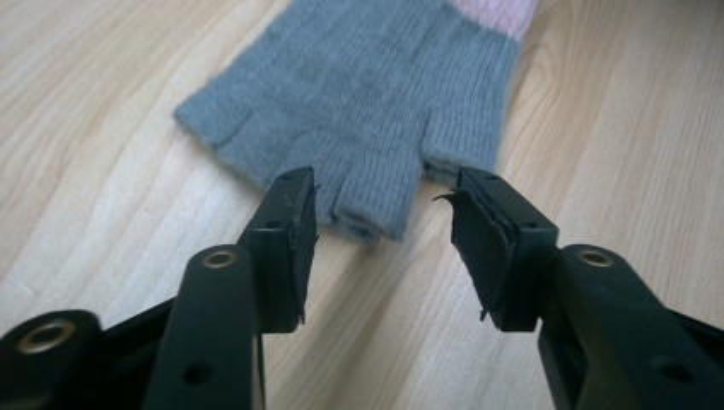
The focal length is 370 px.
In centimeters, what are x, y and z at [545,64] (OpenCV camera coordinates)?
(9.0, -7.0, 18.2)

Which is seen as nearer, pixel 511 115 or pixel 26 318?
pixel 26 318

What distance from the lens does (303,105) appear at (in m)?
0.152

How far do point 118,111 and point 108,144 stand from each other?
0.049ft

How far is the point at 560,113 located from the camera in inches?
6.78

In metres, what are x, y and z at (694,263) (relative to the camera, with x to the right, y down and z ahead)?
(0.137, 0.024, 0.152)

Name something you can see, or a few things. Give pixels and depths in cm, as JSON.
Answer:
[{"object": "glove", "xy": [367, 94], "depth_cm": 15.6}]

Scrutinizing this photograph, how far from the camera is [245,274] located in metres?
0.070

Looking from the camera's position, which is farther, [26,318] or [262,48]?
[262,48]

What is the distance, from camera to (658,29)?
7.81 inches

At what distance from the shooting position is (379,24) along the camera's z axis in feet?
0.543

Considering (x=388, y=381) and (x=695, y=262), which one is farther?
(x=695, y=262)

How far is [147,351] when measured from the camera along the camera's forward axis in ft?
0.215

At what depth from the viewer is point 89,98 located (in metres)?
0.151

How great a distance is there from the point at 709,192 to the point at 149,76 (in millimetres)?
252

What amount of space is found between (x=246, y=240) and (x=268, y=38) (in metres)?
0.118

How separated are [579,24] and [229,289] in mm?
218

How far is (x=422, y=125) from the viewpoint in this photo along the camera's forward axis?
0.152 m
